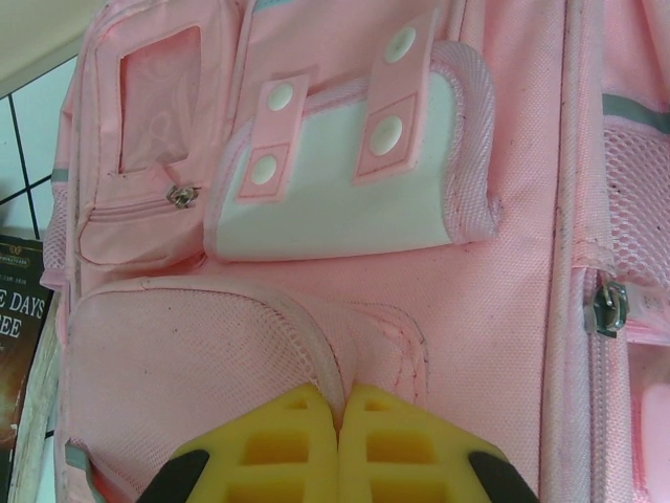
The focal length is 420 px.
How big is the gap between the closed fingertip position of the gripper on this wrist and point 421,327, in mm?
35

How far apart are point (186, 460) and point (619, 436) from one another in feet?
0.350

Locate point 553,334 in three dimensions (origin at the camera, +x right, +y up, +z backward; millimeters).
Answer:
(58, -21, -107)

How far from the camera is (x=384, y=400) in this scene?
8.1cm

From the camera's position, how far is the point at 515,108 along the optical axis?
0.122 meters

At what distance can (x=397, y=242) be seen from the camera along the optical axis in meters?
0.125

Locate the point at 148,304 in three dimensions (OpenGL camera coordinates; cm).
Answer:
(-5.5, -1.5, -12.3)

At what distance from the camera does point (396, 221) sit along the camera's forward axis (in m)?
0.124

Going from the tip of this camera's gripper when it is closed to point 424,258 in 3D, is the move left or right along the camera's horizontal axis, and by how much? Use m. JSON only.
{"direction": "right", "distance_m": 0.026}

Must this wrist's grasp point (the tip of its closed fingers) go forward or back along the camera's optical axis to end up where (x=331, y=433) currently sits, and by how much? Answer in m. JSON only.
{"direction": "back", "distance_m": 0.025}

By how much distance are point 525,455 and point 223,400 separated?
0.077 m

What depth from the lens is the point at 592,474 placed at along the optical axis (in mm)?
104

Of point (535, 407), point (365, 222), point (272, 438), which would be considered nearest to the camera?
point (272, 438)

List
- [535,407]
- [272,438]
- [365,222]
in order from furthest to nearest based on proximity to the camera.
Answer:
[365,222]
[535,407]
[272,438]

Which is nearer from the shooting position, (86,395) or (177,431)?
(177,431)

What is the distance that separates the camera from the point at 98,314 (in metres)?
0.136

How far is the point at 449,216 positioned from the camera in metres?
0.115

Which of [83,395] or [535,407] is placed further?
[83,395]

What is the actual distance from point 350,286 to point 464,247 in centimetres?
3.7

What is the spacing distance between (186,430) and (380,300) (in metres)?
0.064

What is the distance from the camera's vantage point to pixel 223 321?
0.104 m

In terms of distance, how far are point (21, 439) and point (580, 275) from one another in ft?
1.221

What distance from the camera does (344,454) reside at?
0.063m

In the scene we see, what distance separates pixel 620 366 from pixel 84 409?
160 mm

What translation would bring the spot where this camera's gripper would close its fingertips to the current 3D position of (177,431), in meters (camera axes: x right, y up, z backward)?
(-0.043, -0.014, -0.017)

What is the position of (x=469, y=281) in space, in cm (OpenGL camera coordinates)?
(3.8, -0.8, -11.4)
